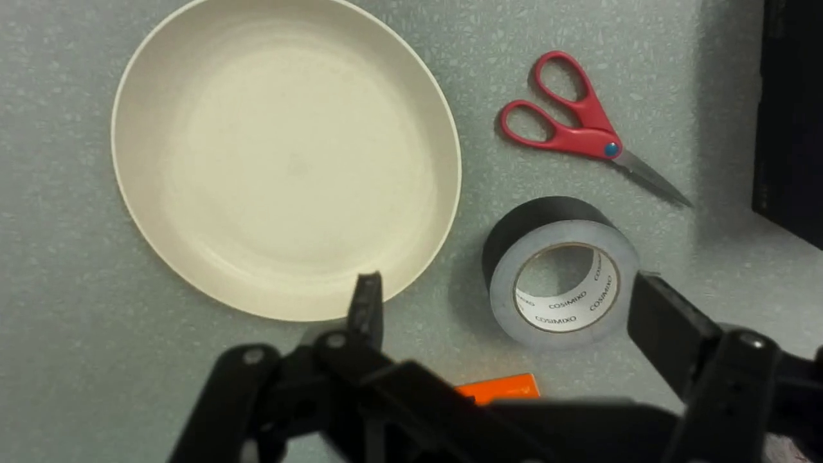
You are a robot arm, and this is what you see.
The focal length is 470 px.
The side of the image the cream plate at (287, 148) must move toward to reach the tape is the right.
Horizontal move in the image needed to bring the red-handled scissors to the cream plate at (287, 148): left.
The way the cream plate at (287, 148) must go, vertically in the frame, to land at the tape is down.
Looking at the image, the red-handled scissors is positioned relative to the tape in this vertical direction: up.
